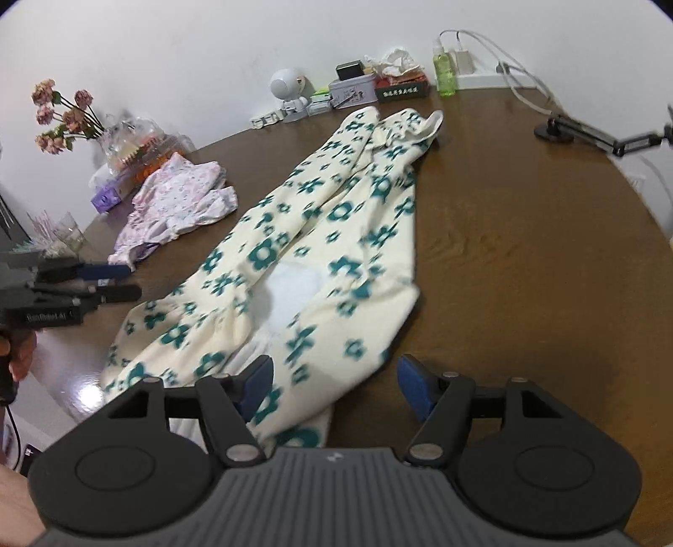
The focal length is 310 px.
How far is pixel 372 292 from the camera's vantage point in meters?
0.224

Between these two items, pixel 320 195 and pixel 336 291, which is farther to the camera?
pixel 320 195

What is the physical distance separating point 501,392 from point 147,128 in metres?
1.139

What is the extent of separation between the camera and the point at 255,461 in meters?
0.054

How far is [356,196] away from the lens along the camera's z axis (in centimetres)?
32.0

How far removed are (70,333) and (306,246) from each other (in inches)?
17.79

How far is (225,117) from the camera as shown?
0.780 m

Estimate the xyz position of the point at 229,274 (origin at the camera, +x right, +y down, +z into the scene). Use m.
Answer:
(-0.108, -0.009, 0.305)

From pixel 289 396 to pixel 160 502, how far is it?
14.6 cm

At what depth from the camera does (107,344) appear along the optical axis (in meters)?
0.325

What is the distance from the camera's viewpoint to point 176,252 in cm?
41.0

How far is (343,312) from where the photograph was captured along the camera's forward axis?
22.0 cm

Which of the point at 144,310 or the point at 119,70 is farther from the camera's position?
the point at 119,70

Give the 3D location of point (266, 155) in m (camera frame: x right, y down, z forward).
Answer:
(-0.134, -0.244, 0.553)

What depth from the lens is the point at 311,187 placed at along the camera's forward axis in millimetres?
351

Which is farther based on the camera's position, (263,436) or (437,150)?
(437,150)

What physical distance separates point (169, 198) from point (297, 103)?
381mm
